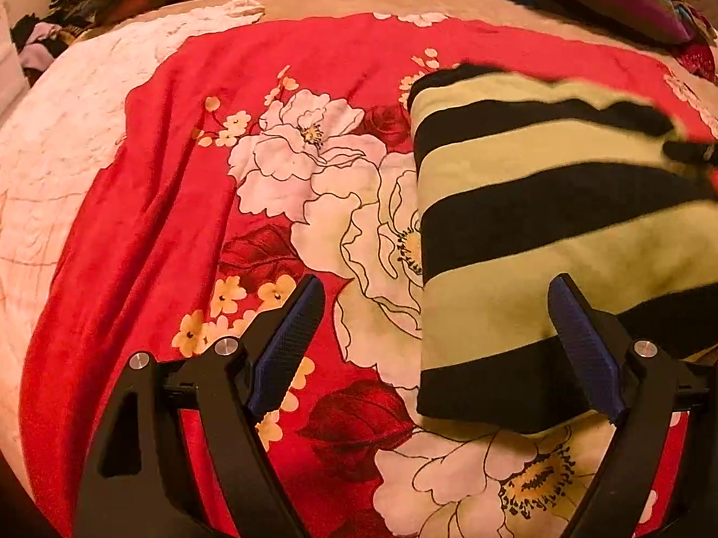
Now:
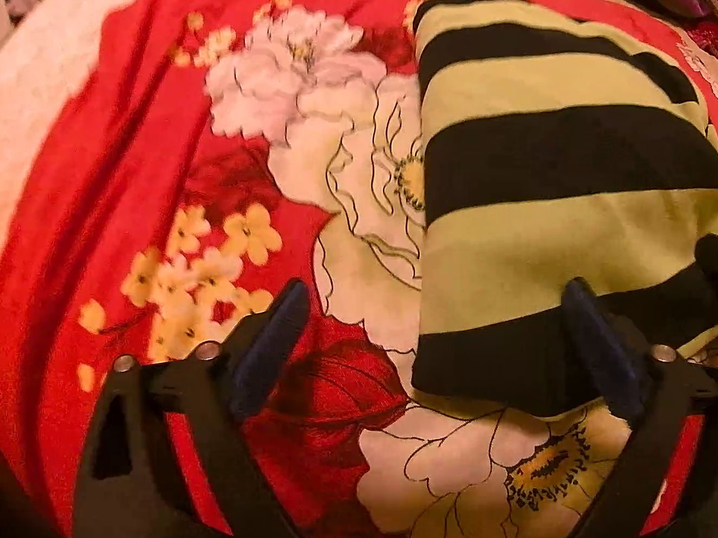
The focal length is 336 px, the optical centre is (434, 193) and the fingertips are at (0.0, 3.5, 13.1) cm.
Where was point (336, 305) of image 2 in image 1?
[353, 353]
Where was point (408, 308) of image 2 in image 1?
[412, 353]
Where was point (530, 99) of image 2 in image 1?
[508, 169]
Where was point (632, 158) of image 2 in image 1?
[598, 206]
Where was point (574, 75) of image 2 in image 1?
[545, 142]
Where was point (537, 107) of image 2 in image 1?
[513, 176]
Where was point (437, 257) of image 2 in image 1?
[433, 306]
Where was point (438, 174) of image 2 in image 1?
[431, 239]
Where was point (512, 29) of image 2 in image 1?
[491, 105]
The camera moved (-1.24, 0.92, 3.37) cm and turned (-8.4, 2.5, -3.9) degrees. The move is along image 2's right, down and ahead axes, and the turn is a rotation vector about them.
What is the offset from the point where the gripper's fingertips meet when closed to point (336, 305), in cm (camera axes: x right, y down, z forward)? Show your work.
In image 1: (353, 353)
Lens distortion: too large to triangulate
Depth ≈ 12.9 cm
Right of the camera ≈ -4.0 cm
Down from the camera ≈ 4.6 cm
From the fingertips = (right, down, depth) − fingertips = (-4.0, 4.6, 12.9) − (0.0, 3.5, 13.1) = (-4.0, 1.1, -0.2) cm
Would the fingertips close on that exact spot? maybe
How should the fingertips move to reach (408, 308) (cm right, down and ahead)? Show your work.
In image 1: (412, 353)
Lens distortion: too large to triangulate
Depth ≈ 13.4 cm
Right of the camera ≈ -1.1 cm
Down from the camera ≈ 4.8 cm
From the fingertips = (right, down, depth) − fingertips = (-1.1, 4.8, 13.4) − (0.0, 3.5, 13.1) = (-1.1, 1.3, 0.3) cm
Would the fingertips close on that exact spot? maybe
